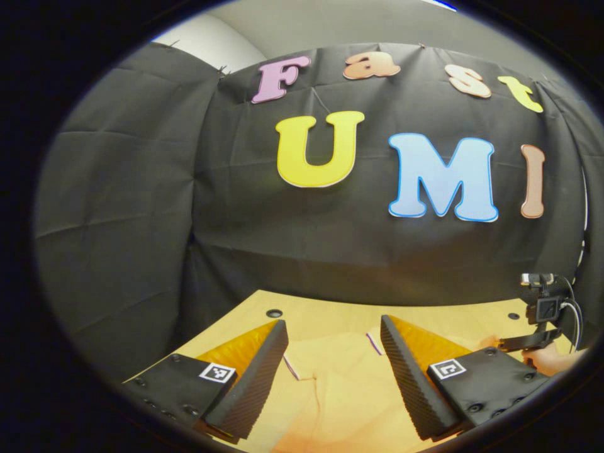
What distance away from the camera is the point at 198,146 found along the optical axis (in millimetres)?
546

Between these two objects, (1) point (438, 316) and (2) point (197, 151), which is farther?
(2) point (197, 151)

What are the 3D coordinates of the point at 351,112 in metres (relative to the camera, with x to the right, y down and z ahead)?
(0.101, -0.296, 0.382)

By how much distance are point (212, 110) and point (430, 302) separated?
90.8cm

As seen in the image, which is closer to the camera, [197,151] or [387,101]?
[387,101]

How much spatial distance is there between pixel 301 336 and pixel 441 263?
0.34 meters

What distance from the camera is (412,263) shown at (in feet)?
1.25

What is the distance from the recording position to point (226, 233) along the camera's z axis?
522mm

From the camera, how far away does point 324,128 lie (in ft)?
1.36

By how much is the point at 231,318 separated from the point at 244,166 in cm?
41.7

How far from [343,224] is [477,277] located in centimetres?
36.2

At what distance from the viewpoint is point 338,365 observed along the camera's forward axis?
0.23 meters

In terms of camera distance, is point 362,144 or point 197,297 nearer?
point 362,144

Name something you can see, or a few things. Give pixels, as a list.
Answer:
- shirt (332, 384)

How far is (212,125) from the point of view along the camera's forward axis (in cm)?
52.6

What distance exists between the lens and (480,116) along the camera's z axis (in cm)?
25.6

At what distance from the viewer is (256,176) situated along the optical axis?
48.6 cm

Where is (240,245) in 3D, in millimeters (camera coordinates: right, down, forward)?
(-162, 54, 510)
